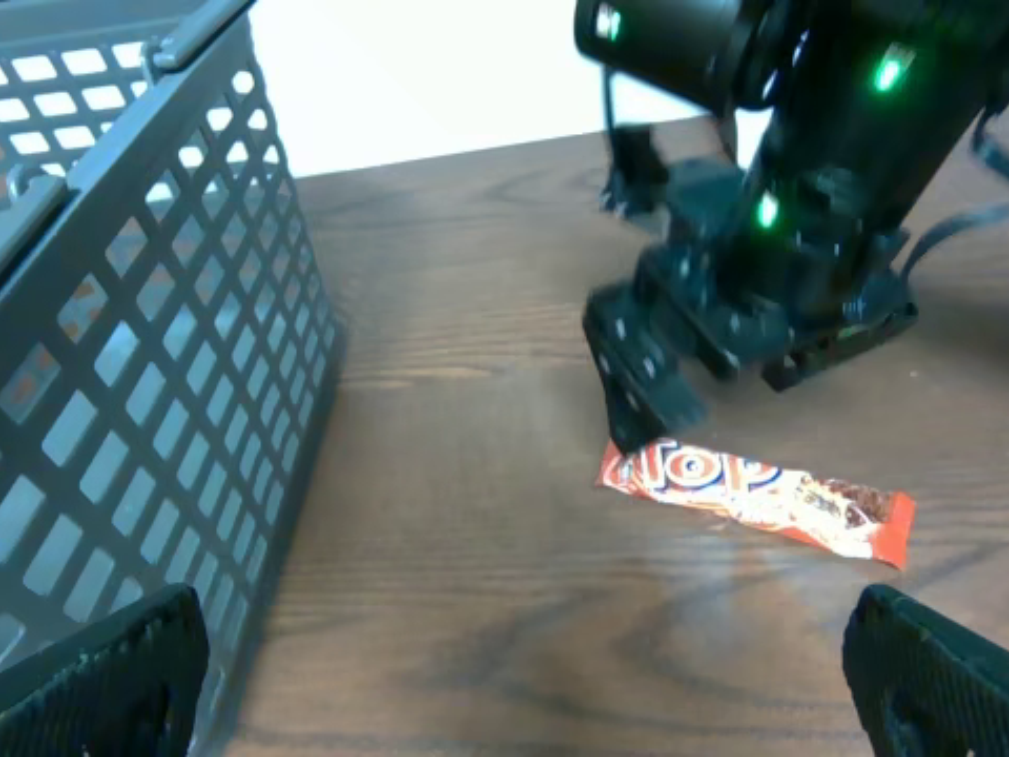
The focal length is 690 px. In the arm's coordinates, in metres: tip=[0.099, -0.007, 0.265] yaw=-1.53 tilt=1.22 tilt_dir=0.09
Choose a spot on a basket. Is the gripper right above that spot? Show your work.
Basket: pixel (91, 337)
Spot straight below the gripper: below the image
Gap right in the image ≈ -0.159 m
Gap up in the image ≈ 0.134 m
Image right, in the arm's axes = (cos(yaw), sin(yaw)) = (cos(-1.53), sin(-1.53)) = (0.041, -0.999)
Image up, in the arm's axes = (-sin(yaw), cos(yaw)) = (0.999, 0.041)
Move = gap right · image right + gap up · image up = -0.159 · (0.041, -0.999) + 0.134 · (0.999, 0.041) = (0.127, 0.164) m
Goal = tip + move = (0.099, -0.007) + (0.127, 0.164) = (0.226, 0.157) m
Length of the move = √(0.127² + 0.164²) = 0.207 m
Lined up (within 0.02 m)? 0.207 ≥ 0.02, so no
